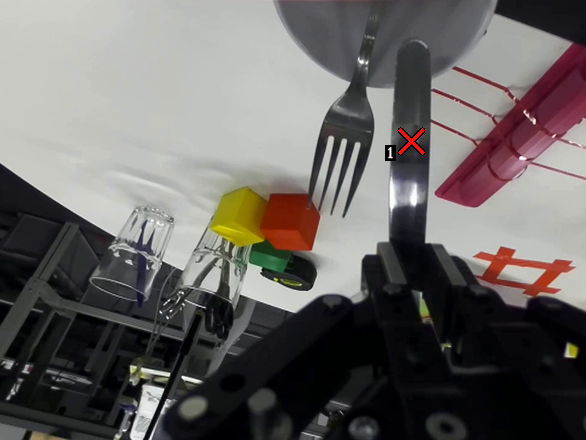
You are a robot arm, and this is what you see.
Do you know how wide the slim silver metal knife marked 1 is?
15 mm.

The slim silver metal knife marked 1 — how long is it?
79 mm.

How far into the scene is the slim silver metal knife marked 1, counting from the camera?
161 mm.

